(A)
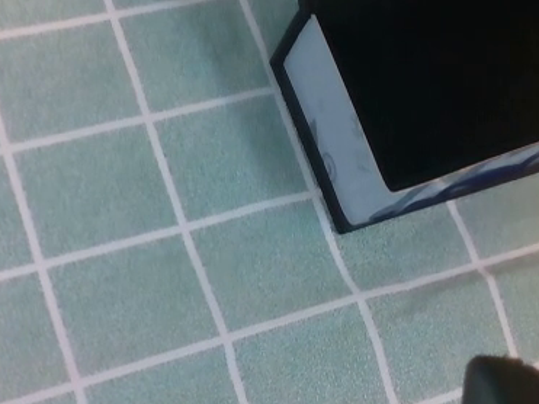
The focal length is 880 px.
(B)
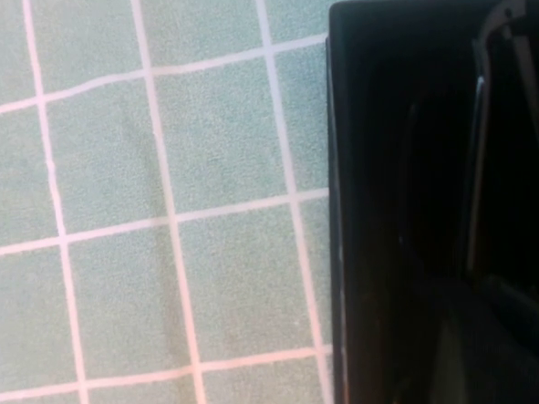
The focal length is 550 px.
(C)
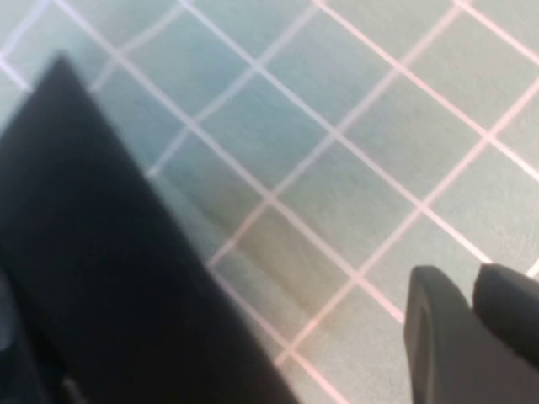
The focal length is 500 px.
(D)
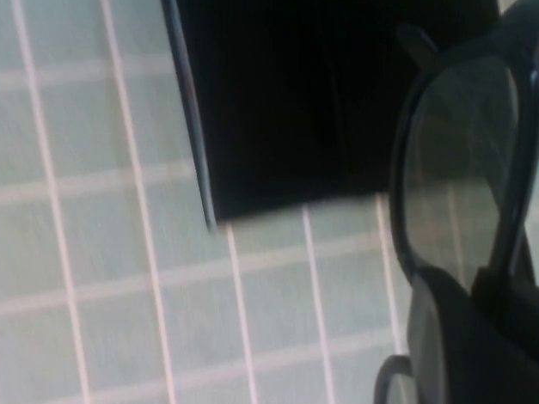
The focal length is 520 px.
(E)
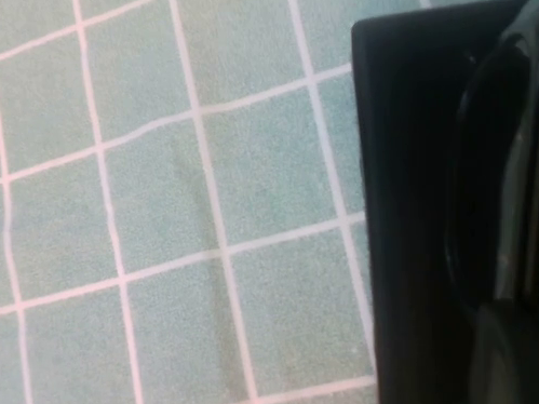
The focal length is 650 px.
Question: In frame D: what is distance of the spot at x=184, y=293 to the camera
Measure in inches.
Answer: That's 10 in.

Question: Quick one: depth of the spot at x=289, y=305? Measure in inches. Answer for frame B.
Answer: It's about 7 in away.

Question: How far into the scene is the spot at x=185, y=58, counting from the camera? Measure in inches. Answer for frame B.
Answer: It's 7 in away.

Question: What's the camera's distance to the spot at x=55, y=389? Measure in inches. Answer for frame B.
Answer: Close to 7 in.

